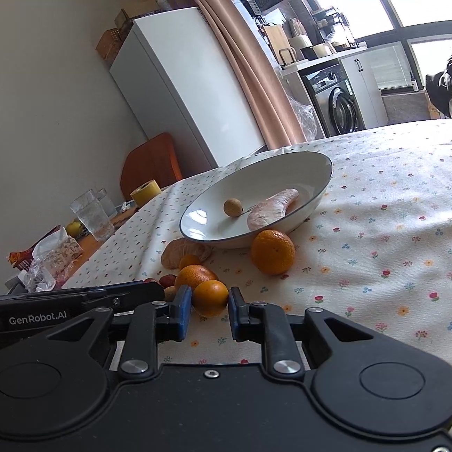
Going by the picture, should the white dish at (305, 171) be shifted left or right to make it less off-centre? left
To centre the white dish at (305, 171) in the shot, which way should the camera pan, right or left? right
